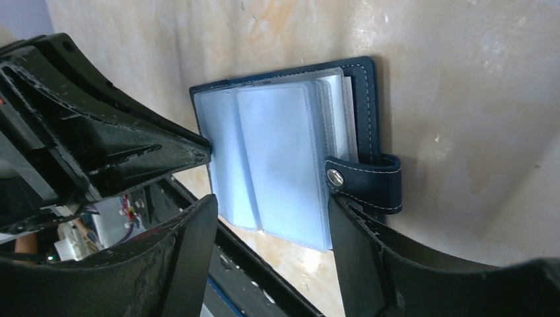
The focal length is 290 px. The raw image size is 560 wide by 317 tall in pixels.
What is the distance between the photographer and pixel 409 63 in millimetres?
109

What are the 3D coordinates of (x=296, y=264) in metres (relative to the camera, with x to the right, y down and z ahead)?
(0.012, 0.073, 0.200)

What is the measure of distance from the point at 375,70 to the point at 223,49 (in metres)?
0.108

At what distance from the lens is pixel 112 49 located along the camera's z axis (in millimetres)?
329

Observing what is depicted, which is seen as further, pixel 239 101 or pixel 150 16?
pixel 150 16

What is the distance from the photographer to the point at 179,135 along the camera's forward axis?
0.664 feet

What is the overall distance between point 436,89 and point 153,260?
4.30 inches

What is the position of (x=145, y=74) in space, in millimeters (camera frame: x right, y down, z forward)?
(-134, -85, 283)

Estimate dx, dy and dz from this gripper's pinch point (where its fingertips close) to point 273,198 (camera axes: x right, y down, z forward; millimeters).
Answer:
(0, 3, 25)

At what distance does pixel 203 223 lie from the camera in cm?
11.8

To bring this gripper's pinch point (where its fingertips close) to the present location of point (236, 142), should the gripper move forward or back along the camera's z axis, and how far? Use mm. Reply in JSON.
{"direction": "forward", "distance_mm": 35}

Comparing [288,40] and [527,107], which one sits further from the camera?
[288,40]

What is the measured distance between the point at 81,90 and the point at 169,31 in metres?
0.084

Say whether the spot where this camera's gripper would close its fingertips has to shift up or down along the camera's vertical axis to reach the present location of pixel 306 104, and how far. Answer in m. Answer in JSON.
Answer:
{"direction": "up", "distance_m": 0.047}

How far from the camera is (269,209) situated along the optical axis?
178mm

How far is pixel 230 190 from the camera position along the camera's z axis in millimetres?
204

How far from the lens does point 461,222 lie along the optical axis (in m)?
0.113

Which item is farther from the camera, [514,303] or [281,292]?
[281,292]

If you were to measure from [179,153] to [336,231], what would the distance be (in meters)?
0.126

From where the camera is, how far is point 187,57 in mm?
220

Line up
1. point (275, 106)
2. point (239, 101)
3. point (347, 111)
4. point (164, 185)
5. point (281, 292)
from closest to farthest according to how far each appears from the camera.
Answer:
point (347, 111) → point (275, 106) → point (239, 101) → point (281, 292) → point (164, 185)

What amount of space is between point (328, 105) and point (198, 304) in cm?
10.0

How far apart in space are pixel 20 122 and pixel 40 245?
1.376 m

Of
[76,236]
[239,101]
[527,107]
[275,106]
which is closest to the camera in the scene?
[527,107]

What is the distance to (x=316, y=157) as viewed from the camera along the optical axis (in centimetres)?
14.1

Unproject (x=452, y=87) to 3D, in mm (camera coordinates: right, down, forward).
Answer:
(62, -26, 102)

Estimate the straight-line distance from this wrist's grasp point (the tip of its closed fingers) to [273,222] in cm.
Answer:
3.6
